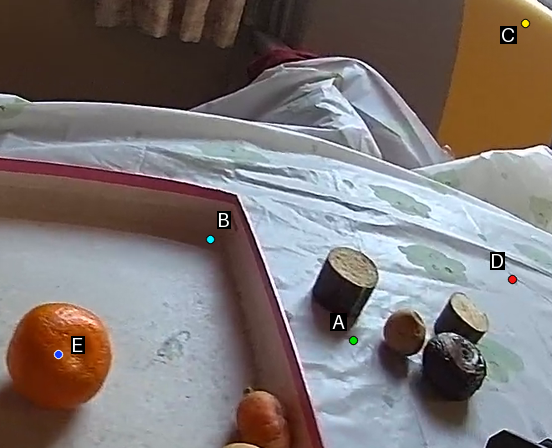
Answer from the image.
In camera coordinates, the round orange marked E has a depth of 16.4 centimetres.
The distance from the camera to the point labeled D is 44.8 centimetres.
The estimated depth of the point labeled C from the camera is 114.2 centimetres.
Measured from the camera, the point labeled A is 29.1 centimetres away.
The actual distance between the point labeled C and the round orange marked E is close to 135.1 centimetres.
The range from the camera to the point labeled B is 31.6 centimetres.
